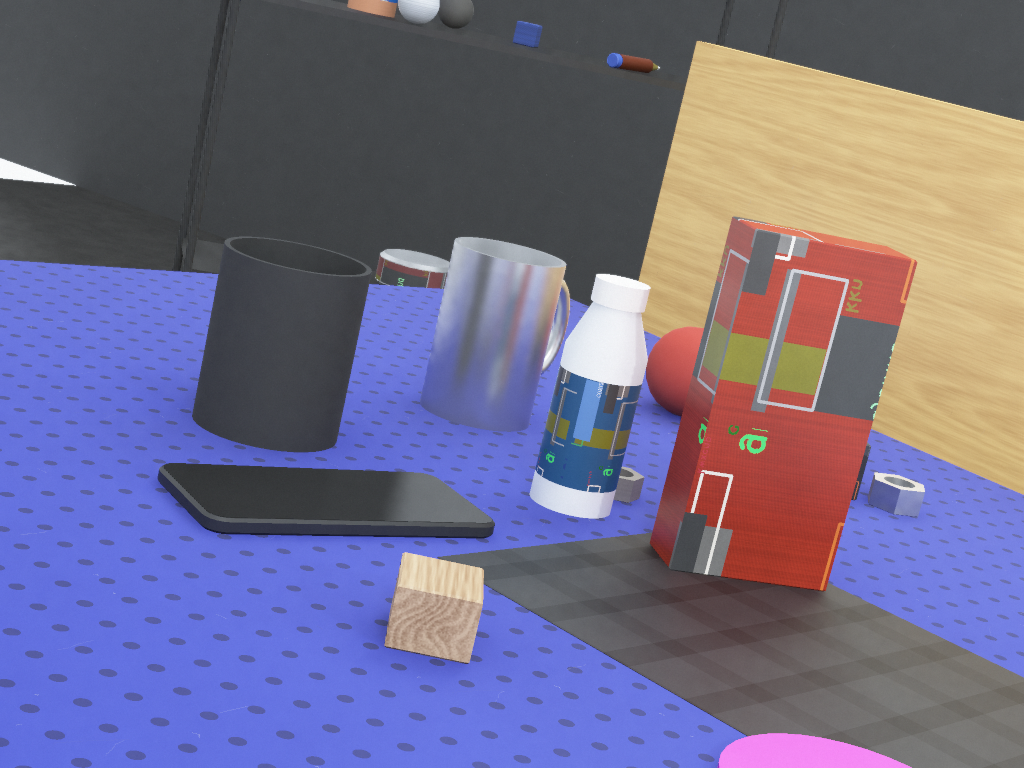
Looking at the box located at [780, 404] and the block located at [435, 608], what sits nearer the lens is the block.
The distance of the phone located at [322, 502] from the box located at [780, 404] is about 235 millimeters.
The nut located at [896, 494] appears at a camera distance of 1111 millimeters.
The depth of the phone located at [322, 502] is 860 millimeters.
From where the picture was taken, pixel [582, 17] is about 4468 millimeters away.
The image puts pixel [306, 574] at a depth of 785 millimeters.
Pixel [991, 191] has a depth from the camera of 1384 millimeters.
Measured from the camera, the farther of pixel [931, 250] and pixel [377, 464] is pixel [931, 250].
